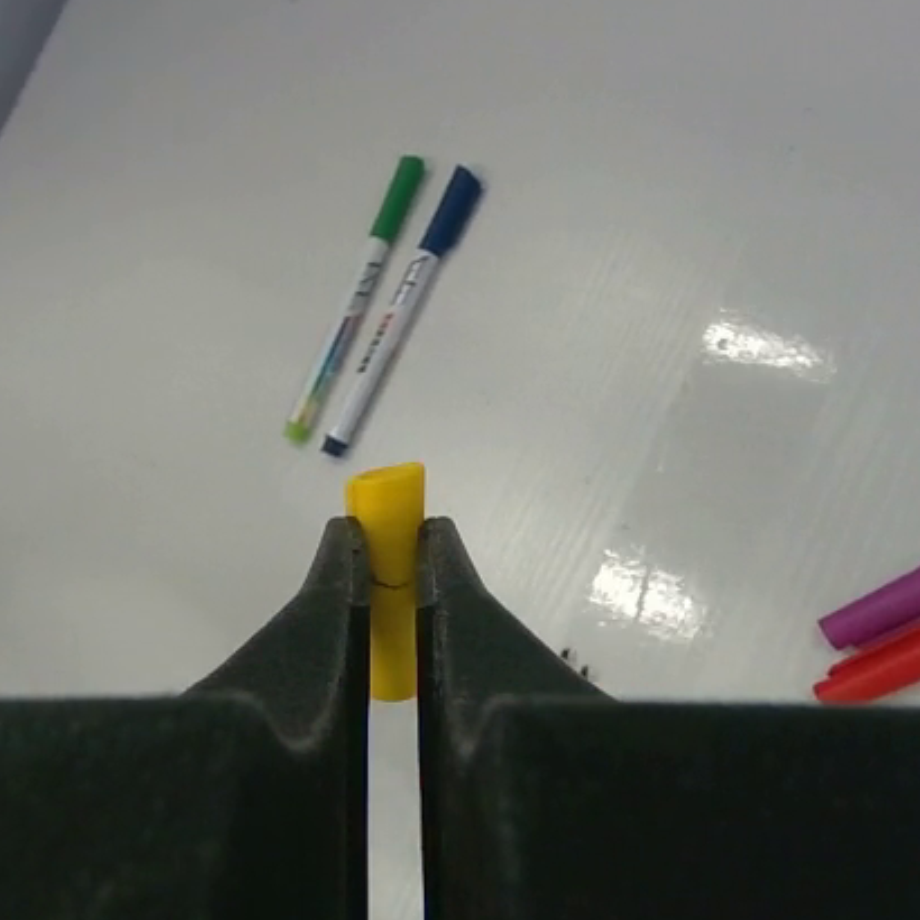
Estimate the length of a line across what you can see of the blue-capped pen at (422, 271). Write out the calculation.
True size ≈ 13.9 cm
Edges: (331, 454), (472, 173)
Size in the image = sqrt((472 - 331)^2 + (454 - 173)^2) = 314 px
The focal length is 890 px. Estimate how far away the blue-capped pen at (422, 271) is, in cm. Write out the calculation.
Distance from the camera = focal length * true size / size in the image = 890 * 13.9 / 314 = 39.4 cm
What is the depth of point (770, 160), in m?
0.328
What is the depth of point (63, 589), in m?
0.468
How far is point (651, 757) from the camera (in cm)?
3.3
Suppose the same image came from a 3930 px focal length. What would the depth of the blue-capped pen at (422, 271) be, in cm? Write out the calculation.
Distance from the camera = focal length * true size / size in the image = 3930 * 13.9 / 314 = 174.0 cm
